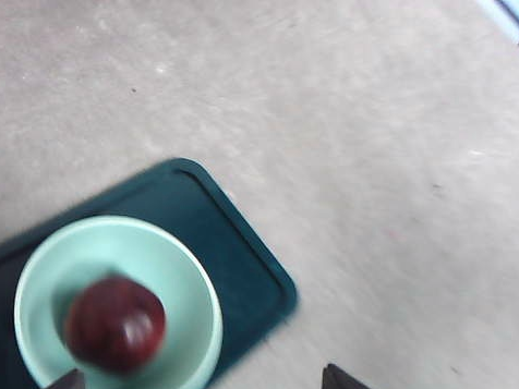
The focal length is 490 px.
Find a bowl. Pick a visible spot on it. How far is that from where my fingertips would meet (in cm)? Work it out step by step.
Where the fingertips would meet: pixel (209, 381), depth ~ 12.3 cm
Bowl: pixel (189, 316), depth ~ 32.7 cm
Ahead = object depth - fingertip depth = 32.7 - 12.3 = 20.4 cm
Right of the fingertips ~ -1.2 cm
Down from the fingertips ~ 0.6 cm
Straight-line distance = sqrt(ahead**2 + right**2 + down**2) = sqrt(20.4**2 + (-1.2)**2 + 0.6**2) = 20.4 cm
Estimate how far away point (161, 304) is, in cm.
31.4
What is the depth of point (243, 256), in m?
0.401
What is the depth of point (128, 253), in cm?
33.7
